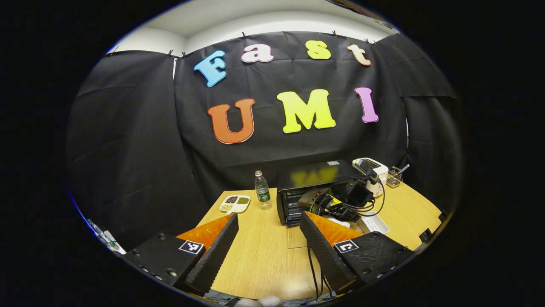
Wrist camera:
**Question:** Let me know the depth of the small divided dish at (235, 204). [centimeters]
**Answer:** ~62.2 cm

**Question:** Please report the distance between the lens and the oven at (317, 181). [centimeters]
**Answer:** ~42.9 cm

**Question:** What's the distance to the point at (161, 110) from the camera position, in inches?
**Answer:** ~23.4 in

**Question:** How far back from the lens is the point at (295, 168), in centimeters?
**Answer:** ~58.0 cm

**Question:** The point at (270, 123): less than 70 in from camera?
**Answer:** Yep

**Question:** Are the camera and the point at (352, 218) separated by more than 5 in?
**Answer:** Yep

